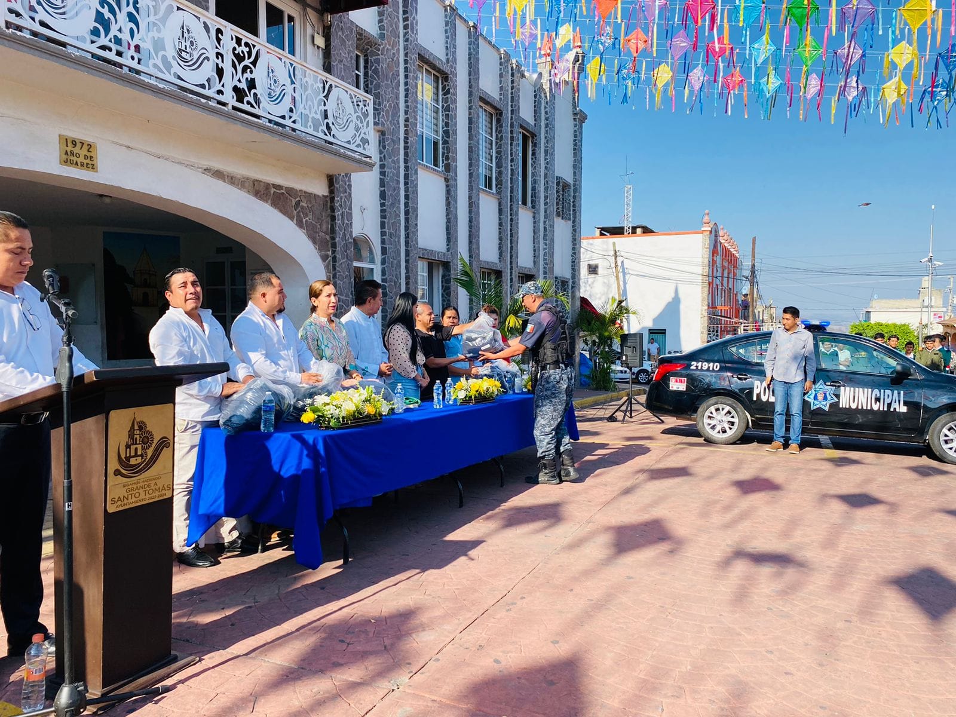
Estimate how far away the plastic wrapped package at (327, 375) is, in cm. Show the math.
Opposite edges: (322, 360), (322, 394)
True size ≈ 27.1 cm
Size in the image = 394 - 360 = 34 px
Focal length ≈ 680 px
Distance from the camera = focal length · true size / size in the image = 680 · 27.1 / 34 = 542.0 cm
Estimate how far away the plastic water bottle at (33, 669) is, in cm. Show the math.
Opposite edges: (37, 634), (32, 712)
True size ≈ 33.0 cm
Size in the image = √((37 - 32)² + (712 - 634)²) = 78 px
Distance from the camera = focal length · true size / size in the image = 680 · 33.0 / 78 = 287.7 cm
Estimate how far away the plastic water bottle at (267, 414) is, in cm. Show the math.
Opposite edges: (269, 391), (267, 432)
True size ≈ 28.0 cm
Size in the image = √((269 - 267)² + (432 - 391)²) = 41 px
Distance from the camera = focal length · true size / size in the image = 680 · 28.0 / 41 = 464.4 cm
